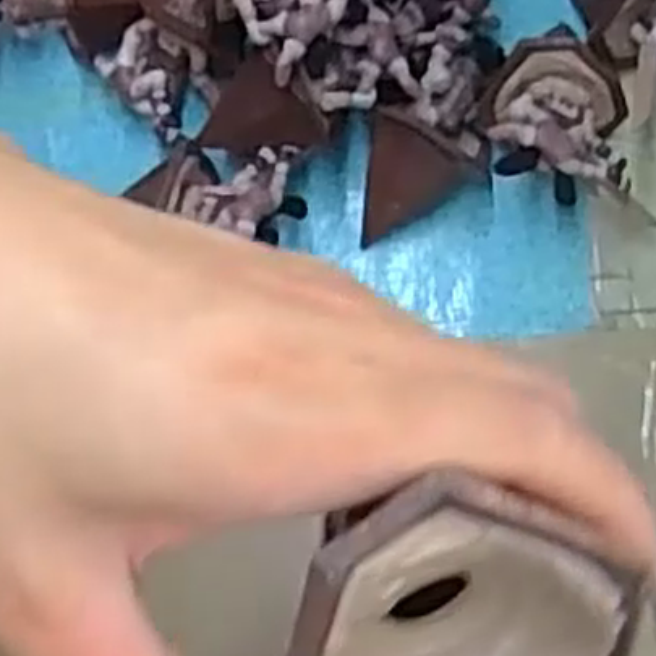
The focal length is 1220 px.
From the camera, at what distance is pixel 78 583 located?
0.668 feet

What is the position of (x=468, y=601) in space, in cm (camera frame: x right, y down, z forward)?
(2.6, 4.9, 22.5)

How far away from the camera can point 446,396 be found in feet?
0.66

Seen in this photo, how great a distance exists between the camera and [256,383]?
197mm

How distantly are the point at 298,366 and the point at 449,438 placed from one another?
27mm

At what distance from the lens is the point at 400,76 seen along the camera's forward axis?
0.53 metres

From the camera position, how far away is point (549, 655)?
22.4cm

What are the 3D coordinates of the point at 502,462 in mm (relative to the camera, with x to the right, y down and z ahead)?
(28, 21, 199)

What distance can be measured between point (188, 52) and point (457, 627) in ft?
1.31

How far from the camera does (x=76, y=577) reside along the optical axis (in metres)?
0.20

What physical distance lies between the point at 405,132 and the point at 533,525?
36.3 cm

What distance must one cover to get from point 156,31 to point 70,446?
0.41 meters

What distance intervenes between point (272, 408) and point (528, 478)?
43 millimetres

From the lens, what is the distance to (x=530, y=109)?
530mm

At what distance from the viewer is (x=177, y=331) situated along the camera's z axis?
200 millimetres

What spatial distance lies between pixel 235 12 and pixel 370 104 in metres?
0.07

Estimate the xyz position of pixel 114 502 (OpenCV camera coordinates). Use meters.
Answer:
(-0.034, 0.027, 0.200)

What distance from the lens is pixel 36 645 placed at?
20.6 centimetres
